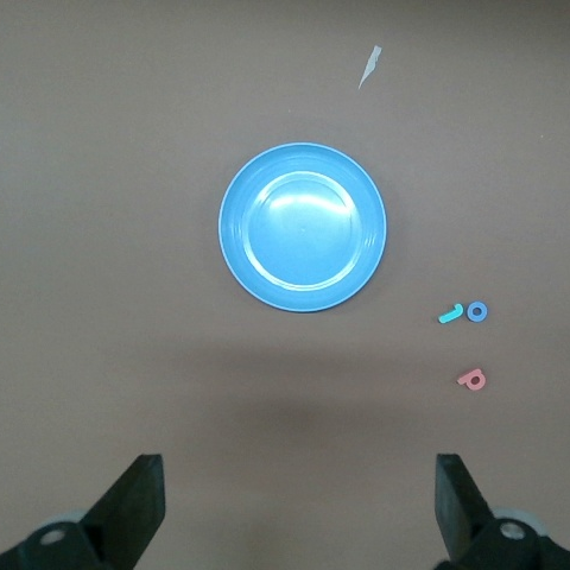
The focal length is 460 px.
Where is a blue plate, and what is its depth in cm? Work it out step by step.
Pixel: (301, 220)
Endpoints: (302, 143), (302, 311)
Size in the image = 311 - 143 = 168 px
Physical size ≈ 19.8 cm
Distance = focal length * physical size / size in the image = 460 * 19.8 / 168 = 54.2 cm
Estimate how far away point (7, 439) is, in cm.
58.6
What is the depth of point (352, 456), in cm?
58.9
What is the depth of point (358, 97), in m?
0.551
